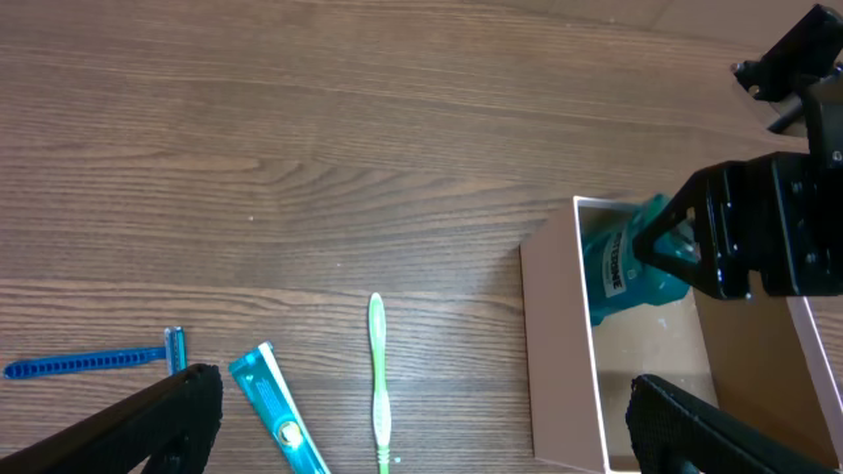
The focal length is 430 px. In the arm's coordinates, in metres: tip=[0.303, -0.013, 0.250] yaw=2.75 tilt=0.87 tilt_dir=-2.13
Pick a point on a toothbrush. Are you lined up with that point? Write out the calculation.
Toothbrush: pixel (382, 415)
Where the gripper would land if it went straight down: (356, 410)
Error right in the image ≈ 0.020 m
Error up in the image ≈ -0.004 m
Image right, in the arm's axes = (cos(yaw), sin(yaw)) = (cos(2.75), sin(2.75)) = (-0.924, 0.382)
Image up, in the arm's axes = (-sin(yaw), cos(yaw)) = (-0.382, -0.924)
Move = error right * image right + error up * image up = 0.020 * (-0.924, 0.382) + (-0.004) * (-0.382, -0.924) = (-0.017, 0.011) m
New position = tip + move = (0.303, -0.013) + (-0.017, 0.011) = (0.286, -0.002) m
Length of the move = sqrt((-0.017)^2 + 0.011^2) = 0.02025 m
Lined up (within 0.02 m)? 0.02025 >= 0.02, so no
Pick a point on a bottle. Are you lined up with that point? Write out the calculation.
Bottle: pixel (627, 283)
Where the gripper would land if it went straight down: (356, 410)
Error right in the image ≈ 0.178 m
Error up in the image ≈ 0.083 m
Image right, in the arm's axes = (cos(yaw), sin(yaw)) = (cos(2.75), sin(2.75)) = (-0.924, 0.382)
Image up, in the arm's axes = (-sin(yaw), cos(yaw)) = (-0.382, -0.924)
Move = error right * image right + error up * image up = 0.178 * (-0.924, 0.382) + 0.083 * (-0.382, -0.924) = (-0.196, -0.009) m
New position = tip + move = (0.303, -0.013) + (-0.196, -0.009) = (0.107, -0.022) m
Length of the move = sqrt((-0.196)^2 + (-0.009)^2) = 0.196 m
Lined up (within 0.02 m)? 0.196 >= 0.02, so no
